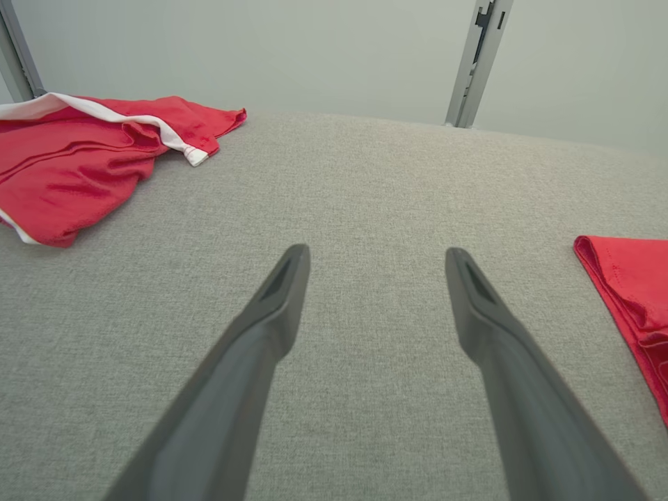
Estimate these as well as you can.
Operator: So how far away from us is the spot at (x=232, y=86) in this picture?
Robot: 31.9 inches
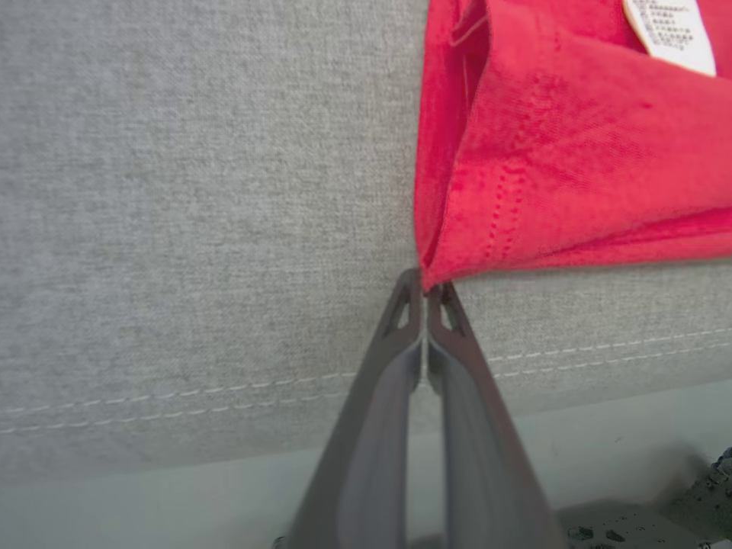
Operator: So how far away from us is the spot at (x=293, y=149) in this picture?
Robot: 4.1 inches
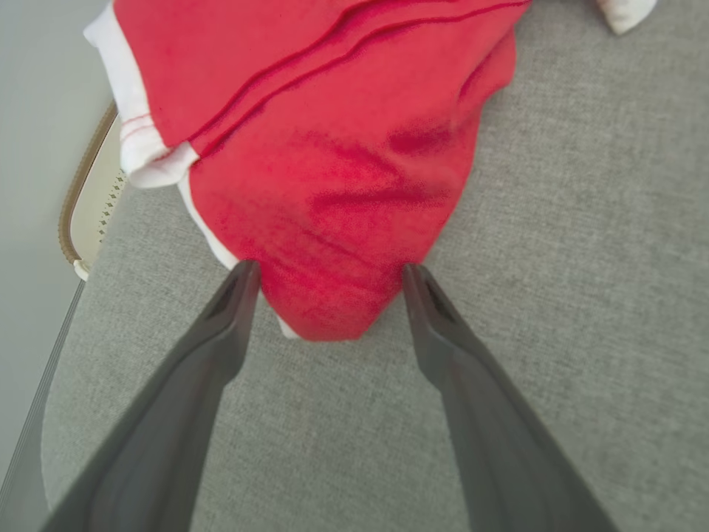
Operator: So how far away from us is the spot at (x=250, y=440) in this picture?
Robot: 4.9 inches
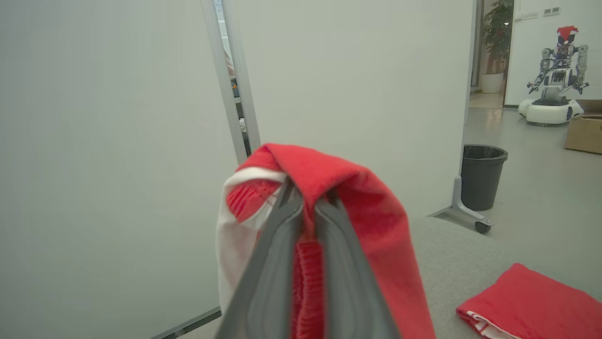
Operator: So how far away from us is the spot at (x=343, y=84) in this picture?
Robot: 24.2 inches
